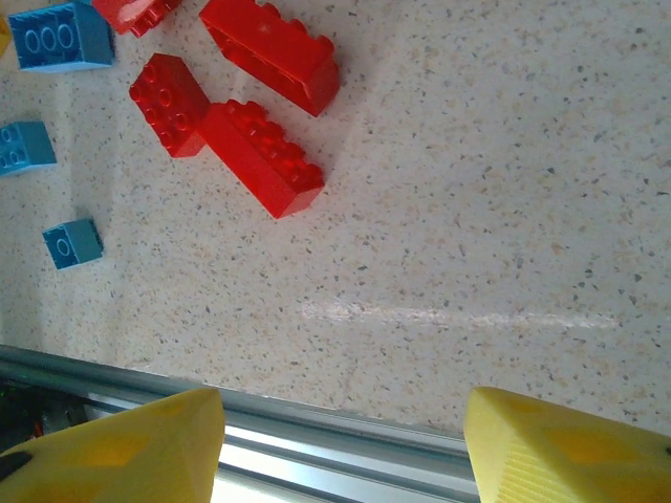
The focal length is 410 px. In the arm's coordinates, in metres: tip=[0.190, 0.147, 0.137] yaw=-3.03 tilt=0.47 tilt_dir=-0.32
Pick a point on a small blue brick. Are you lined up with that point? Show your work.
Small blue brick: pixel (73, 241)
Where the gripper would land: (449, 260)
Gap right in the picture ≈ -0.263 m
Gap up in the picture ≈ -0.008 m, after correcting for the viewing angle (in raw pixels, the point is above the landing spot)
Picture right, in the arm's axes = (cos(yaw), sin(yaw)) = (cos(-3.03), sin(-3.03)) = (-0.994, -0.111)
Picture up, in the arm's axes = (-sin(yaw), cos(yaw)) = (0.111, -0.994)
Move = gap right × picture right + gap up × picture up = -0.263 × (-0.994, -0.111) + (-0.008) × (0.111, -0.994) = (0.261, 0.037) m
Goal = tip + move = (0.190, 0.147) + (0.261, 0.037) = (0.451, 0.184) m
Distance to move = √(0.261² + 0.037²) = 0.264 m
Lined up (within 0.02 m)? 0.264 ≥ 0.02, so no
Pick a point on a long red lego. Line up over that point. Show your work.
Long red lego: pixel (274, 49)
Where the gripper would land: (449, 260)
Gap right in the picture ≈ -0.074 m
Gap up in the picture ≈ 0.098 m
Picture right, in the arm's axes = (cos(yaw), sin(yaw)) = (cos(-3.03), sin(-3.03)) = (-0.994, -0.111)
Picture up, in the arm's axes = (-sin(yaw), cos(yaw)) = (0.111, -0.994)
Move = gap right × picture right + gap up × picture up = -0.074 × (-0.994, -0.111) + 0.098 × (0.111, -0.994) = (0.084, -0.089) m
Goal = tip + move = (0.190, 0.147) + (0.084, -0.089) = (0.274, 0.058) m
Distance to move = √(0.084² + (-0.089)²) = 0.122 m
Already lined up (within 0.02 m)? 0.122 ≥ 0.02, so no
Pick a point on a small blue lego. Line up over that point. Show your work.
Small blue lego: pixel (26, 149)
Where the gripper would land: (449, 260)
Gap right in the picture ≈ -0.299 m
Gap up in the picture ≈ 0.058 m
Picture right, in the arm's axes = (cos(yaw), sin(yaw)) = (cos(-3.03), sin(-3.03)) = (-0.994, -0.111)
Picture up, in the arm's axes = (-sin(yaw), cos(yaw)) = (0.111, -0.994)
Move = gap right × picture right + gap up × picture up = -0.299 × (-0.994, -0.111) + 0.058 × (0.111, -0.994) = (0.304, -0.024) m
Goal = tip + move = (0.190, 0.147) + (0.304, -0.024) = (0.494, 0.123) m
Distance to move = √(0.304² + (-0.024)²) = 0.305 m
Already lined up (within 0.02 m)? 0.305 ≥ 0.02, so no
